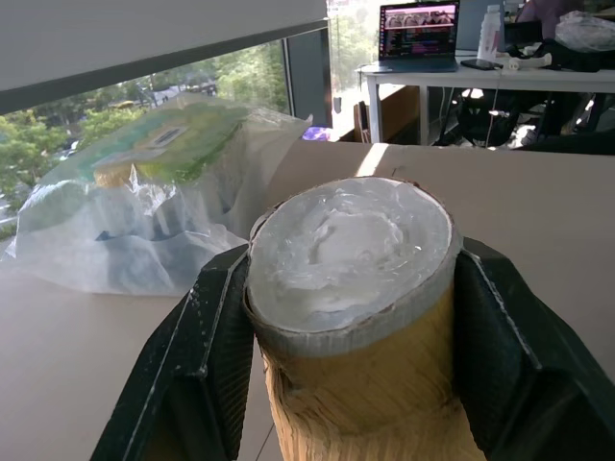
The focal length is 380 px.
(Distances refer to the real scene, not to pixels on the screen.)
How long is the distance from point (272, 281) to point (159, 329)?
25 millimetres

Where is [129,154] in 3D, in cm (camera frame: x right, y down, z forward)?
(-15.7, -6.8, 32.9)

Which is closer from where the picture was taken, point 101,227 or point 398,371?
point 398,371

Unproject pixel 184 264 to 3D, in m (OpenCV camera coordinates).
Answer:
(-0.108, 0.029, 0.329)

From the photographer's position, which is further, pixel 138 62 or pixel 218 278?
pixel 138 62

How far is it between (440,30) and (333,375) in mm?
1574

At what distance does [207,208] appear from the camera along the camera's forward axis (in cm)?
33.3

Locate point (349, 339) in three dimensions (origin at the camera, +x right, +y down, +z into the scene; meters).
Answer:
(0.007, 0.019, 0.065)

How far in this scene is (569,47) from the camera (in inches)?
46.76

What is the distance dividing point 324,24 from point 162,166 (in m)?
1.23

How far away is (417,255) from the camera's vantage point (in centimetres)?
7.5

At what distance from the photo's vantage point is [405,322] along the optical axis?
2.62 inches

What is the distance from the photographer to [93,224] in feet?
1.01

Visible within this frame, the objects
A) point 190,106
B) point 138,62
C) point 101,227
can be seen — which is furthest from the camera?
point 138,62

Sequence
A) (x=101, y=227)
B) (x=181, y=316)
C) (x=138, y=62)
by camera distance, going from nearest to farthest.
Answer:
(x=181, y=316), (x=101, y=227), (x=138, y=62)

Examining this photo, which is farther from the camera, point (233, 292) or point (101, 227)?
point (101, 227)

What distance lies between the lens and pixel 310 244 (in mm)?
91

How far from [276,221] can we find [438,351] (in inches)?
1.95

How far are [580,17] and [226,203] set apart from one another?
4.519ft

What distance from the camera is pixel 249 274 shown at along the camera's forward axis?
0.09 meters

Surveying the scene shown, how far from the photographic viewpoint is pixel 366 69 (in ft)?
4.58

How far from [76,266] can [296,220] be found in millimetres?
307

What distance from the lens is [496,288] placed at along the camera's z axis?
2.60 inches
